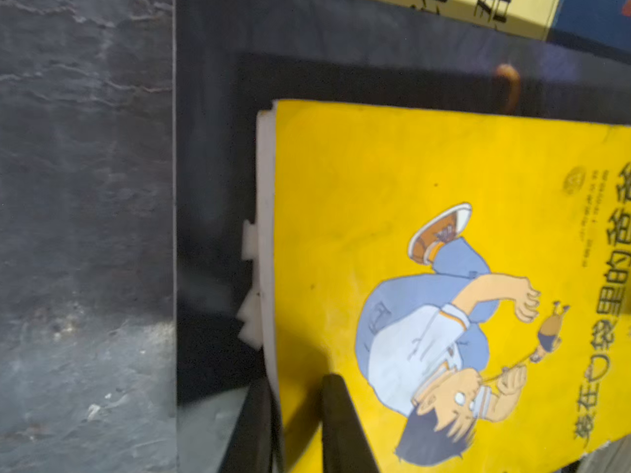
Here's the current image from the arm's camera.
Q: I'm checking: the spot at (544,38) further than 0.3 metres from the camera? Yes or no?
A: no
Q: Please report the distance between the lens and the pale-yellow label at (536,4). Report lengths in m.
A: Its depth is about 0.123 metres.
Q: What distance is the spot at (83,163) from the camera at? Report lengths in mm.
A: About 93 millimetres.
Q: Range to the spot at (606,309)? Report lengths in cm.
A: Around 15.5 centimetres.
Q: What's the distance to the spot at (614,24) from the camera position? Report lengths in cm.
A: The camera is 14.2 centimetres from the spot at (614,24).
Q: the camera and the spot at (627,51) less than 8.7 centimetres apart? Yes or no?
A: no
